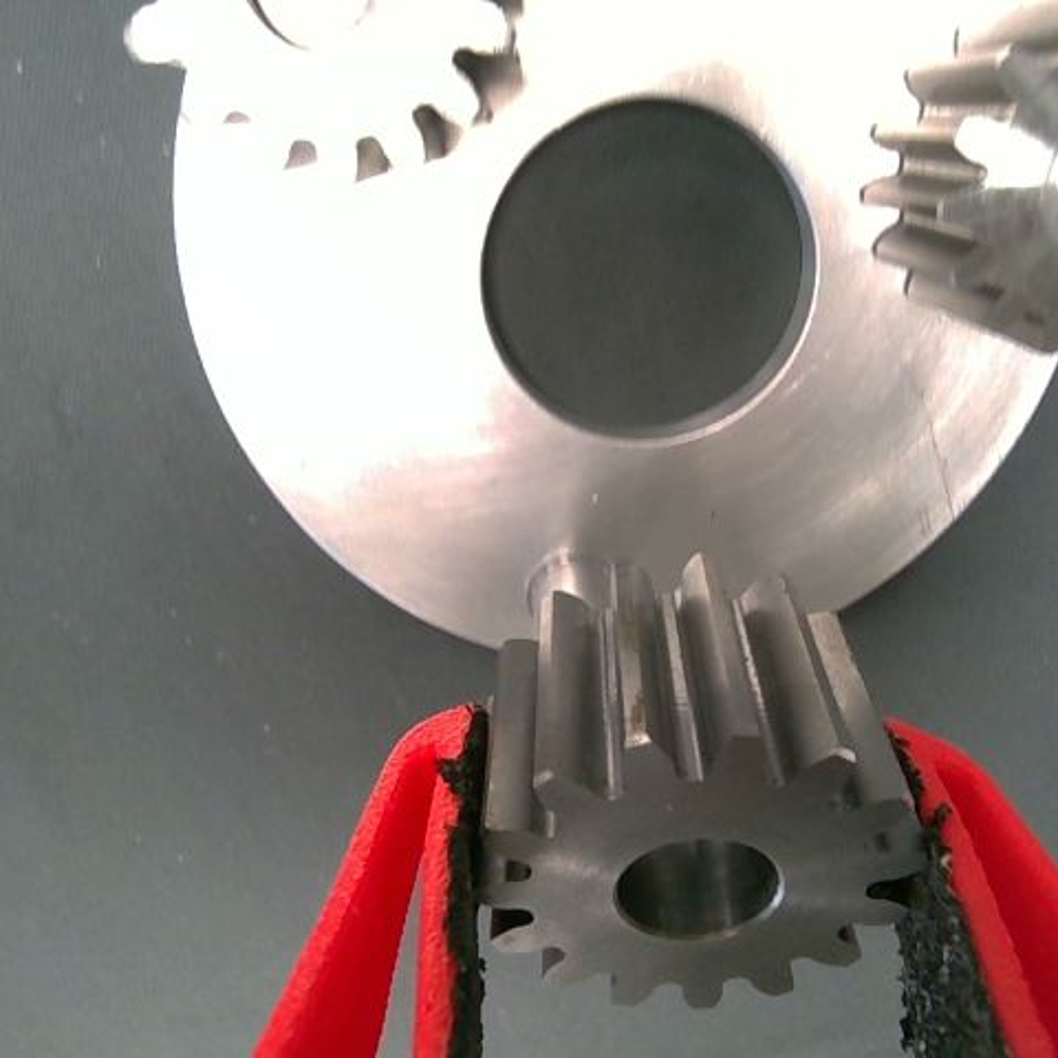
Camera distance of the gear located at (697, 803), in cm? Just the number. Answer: 7.5
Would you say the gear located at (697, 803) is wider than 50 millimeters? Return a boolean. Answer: False
